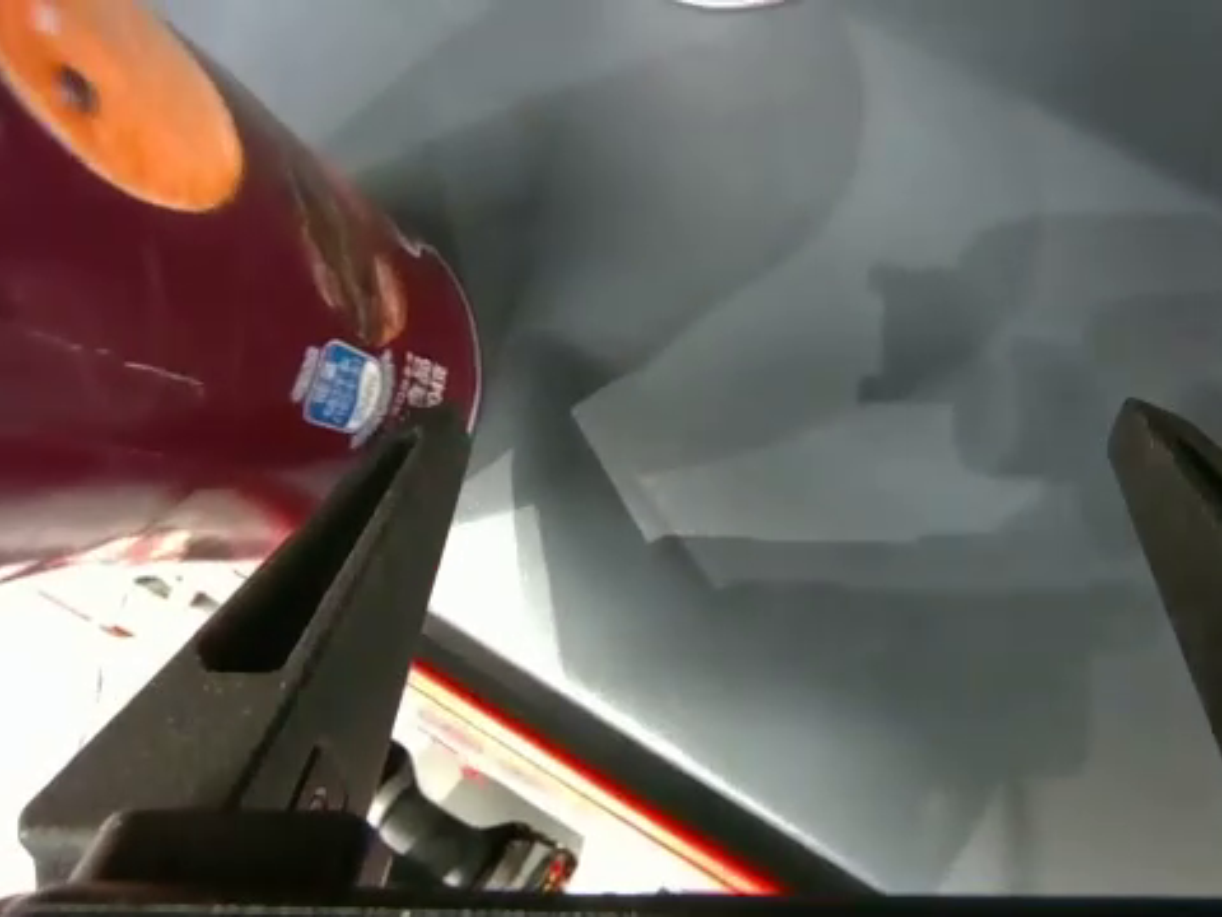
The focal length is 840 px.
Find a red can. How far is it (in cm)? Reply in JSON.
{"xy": [189, 319], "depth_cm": 8.4}
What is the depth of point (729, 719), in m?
0.144
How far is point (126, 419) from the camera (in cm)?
8.1
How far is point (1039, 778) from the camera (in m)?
0.142
